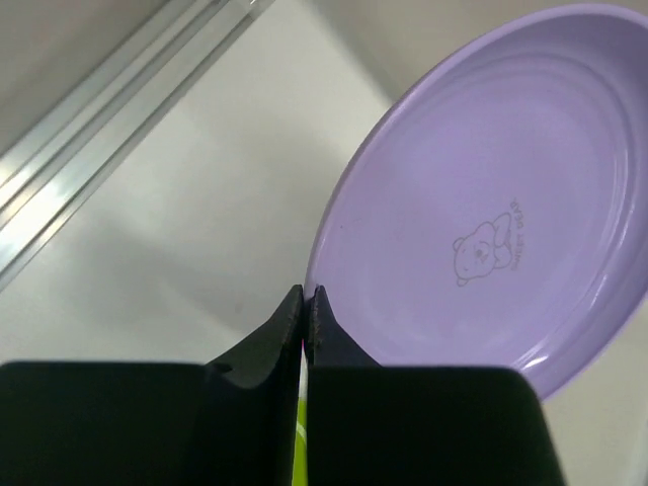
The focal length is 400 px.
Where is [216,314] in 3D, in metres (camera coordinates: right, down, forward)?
(-0.099, 0.062, 0.364)

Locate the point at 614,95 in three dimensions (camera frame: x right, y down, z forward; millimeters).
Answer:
(124, -65, 168)

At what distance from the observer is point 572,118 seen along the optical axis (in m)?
0.170

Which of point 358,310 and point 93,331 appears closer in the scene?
point 358,310

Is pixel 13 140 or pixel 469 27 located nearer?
pixel 13 140

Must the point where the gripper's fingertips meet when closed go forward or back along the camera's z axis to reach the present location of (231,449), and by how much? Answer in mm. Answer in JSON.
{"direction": "back", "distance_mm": 104}

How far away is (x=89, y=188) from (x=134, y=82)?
0.101m

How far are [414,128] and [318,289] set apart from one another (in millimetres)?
67

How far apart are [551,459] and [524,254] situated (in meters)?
0.186

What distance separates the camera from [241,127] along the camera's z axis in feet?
1.238

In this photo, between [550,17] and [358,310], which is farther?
[358,310]

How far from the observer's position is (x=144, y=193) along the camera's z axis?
33.4cm

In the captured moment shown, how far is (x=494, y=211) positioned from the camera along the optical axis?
0.178m

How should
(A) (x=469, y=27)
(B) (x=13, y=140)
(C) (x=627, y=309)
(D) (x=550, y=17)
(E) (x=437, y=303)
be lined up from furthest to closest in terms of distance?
(A) (x=469, y=27), (B) (x=13, y=140), (C) (x=627, y=309), (E) (x=437, y=303), (D) (x=550, y=17)

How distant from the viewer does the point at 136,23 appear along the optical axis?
0.333 m

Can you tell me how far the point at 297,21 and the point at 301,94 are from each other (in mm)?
76

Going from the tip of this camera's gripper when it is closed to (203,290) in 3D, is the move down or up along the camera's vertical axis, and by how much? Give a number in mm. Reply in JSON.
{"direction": "down", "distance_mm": 22}

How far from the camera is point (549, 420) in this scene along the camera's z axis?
60.4cm

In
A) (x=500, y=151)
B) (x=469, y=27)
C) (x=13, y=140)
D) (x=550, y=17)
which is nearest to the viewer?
(x=550, y=17)

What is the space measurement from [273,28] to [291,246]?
0.717ft

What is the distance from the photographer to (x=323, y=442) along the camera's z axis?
0.100 ft

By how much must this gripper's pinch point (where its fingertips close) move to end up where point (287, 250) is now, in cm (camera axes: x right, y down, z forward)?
(-3.1, -1.3, 24.9)

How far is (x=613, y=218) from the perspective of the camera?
0.208 meters

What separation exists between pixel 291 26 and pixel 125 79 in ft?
0.571

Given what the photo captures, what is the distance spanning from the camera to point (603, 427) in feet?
1.822

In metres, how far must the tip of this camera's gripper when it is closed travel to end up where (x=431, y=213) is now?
0.061

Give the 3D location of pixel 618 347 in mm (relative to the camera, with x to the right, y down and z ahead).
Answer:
(448, 154, 599)
